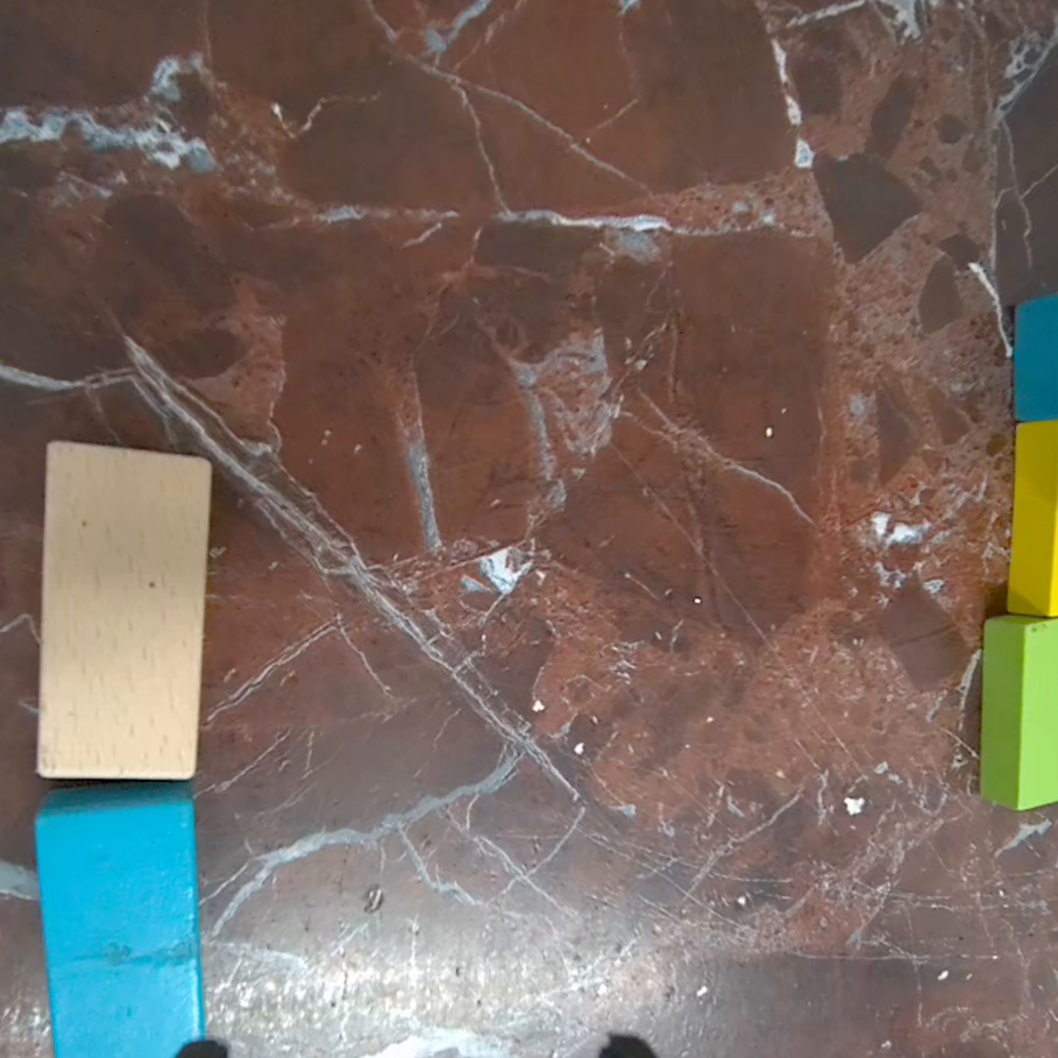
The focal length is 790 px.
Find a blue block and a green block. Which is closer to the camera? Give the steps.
Blue block: at (120, 904), depth ≈ 15.6 cm
Green block: at (1036, 647), depth ≈ 21.4 cm
Depths: 15.6 < 21.4
Closer to the camera: blue block
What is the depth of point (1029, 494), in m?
0.217
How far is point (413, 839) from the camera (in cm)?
18.7
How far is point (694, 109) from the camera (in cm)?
18.3
